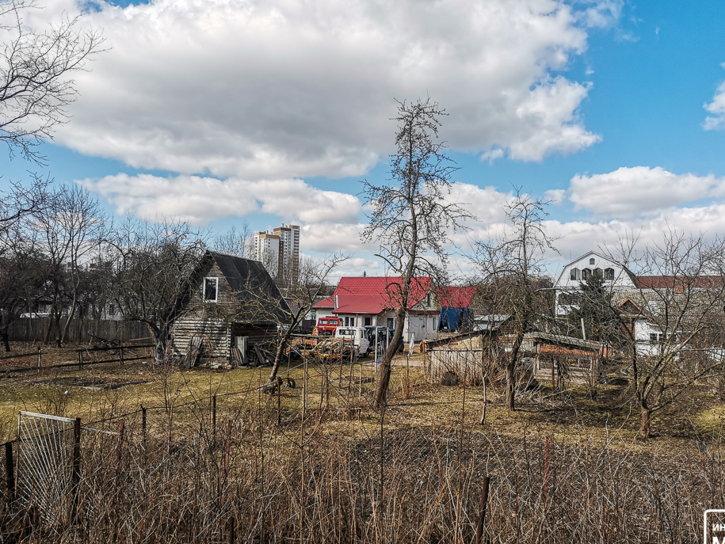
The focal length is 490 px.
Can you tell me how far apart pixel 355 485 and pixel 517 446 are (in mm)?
4595

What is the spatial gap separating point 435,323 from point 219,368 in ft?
57.7

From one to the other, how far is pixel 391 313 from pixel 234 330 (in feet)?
38.0

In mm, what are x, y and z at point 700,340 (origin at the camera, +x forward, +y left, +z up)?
(12366, -8735, -1791)

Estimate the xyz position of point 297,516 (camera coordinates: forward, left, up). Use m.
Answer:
(3.78, 0.51, -1.93)

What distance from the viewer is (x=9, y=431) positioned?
24.8 feet

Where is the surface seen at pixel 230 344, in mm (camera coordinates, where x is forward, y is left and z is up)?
(22083, 5948, -3322)

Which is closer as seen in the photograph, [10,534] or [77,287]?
[10,534]

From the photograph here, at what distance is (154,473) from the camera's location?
181 inches

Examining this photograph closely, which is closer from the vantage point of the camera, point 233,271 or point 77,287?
point 233,271

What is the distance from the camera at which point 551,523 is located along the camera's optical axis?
146 inches

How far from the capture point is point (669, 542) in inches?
141

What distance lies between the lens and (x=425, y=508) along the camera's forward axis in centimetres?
376

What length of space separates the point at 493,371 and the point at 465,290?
2.62 meters

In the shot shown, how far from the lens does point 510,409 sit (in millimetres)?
12312

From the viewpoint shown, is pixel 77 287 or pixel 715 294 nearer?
pixel 715 294

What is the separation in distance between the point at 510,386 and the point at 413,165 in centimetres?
613

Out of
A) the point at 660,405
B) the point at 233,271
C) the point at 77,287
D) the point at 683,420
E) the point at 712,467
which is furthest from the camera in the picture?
the point at 77,287

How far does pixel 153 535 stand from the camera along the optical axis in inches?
150

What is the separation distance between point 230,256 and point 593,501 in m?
23.4

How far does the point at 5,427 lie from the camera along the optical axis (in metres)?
7.42

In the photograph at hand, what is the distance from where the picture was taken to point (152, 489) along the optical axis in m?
3.97

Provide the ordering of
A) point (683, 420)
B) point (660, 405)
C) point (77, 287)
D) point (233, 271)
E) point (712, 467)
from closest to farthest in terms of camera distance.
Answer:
point (712, 467) → point (660, 405) → point (683, 420) → point (233, 271) → point (77, 287)
